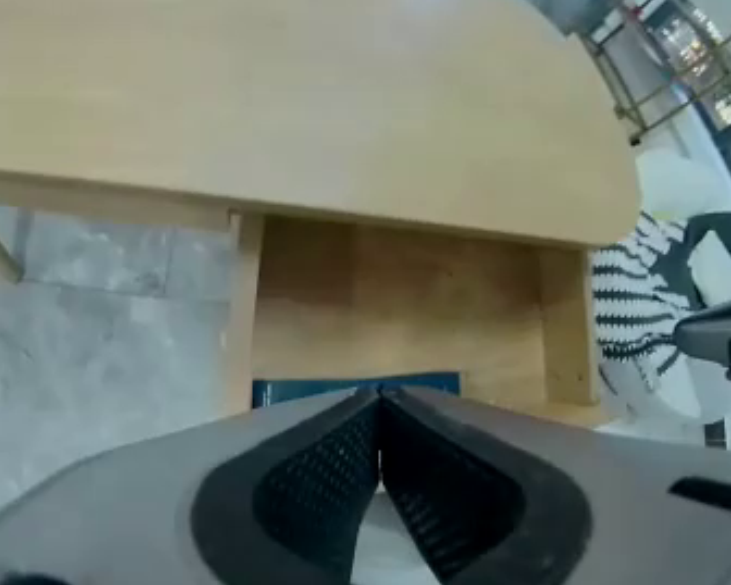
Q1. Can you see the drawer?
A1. Yes

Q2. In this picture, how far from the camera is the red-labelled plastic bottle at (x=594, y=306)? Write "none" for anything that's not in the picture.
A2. none

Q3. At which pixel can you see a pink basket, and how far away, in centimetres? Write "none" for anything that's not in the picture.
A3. none

